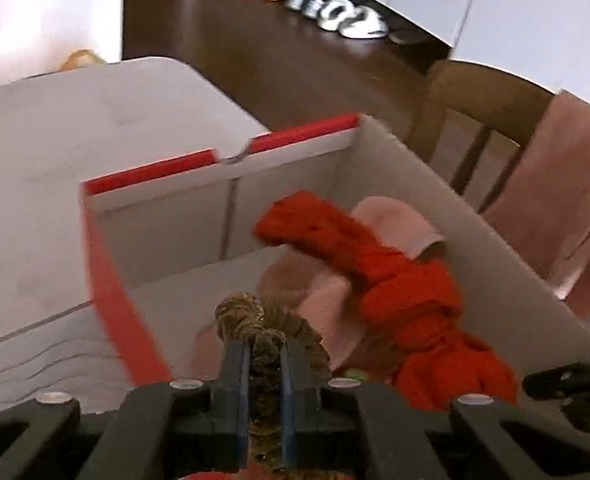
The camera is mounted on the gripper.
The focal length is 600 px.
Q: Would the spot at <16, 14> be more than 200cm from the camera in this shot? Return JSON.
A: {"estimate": false}
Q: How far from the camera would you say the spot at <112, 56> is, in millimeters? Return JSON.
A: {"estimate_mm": 1434}
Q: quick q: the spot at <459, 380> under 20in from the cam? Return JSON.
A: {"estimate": true}
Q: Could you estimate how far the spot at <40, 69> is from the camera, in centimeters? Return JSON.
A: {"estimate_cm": 131.7}
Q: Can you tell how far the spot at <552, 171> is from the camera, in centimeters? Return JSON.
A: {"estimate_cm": 68.3}
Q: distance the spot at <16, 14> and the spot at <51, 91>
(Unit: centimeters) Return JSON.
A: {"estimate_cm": 80.0}
